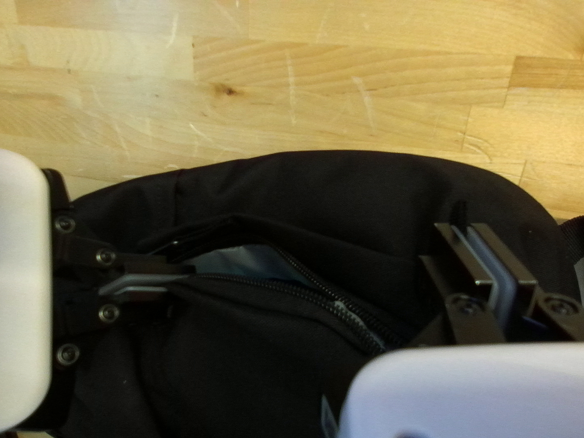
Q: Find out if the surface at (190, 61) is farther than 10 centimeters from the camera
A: Yes.
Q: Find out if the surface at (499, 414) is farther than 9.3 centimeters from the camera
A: No.
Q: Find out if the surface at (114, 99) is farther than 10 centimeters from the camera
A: Yes.
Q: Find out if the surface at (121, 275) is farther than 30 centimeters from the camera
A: No.
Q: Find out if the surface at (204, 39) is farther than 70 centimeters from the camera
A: No.
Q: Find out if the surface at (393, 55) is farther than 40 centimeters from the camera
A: No.
